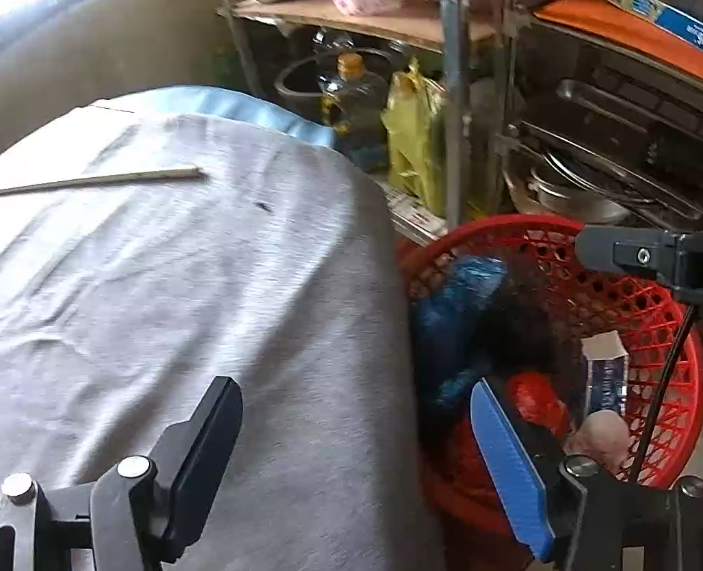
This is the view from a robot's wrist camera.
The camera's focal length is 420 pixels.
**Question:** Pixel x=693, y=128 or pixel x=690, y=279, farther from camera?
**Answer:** Pixel x=693, y=128

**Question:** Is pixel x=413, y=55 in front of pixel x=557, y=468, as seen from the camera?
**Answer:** No

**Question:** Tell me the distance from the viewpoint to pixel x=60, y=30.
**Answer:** Approx. 0.943 metres

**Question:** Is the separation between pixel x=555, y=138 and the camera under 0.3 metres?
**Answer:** No

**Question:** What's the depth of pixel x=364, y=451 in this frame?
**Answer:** Approx. 0.172 metres

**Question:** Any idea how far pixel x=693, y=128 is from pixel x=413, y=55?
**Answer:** Approx. 0.533 metres

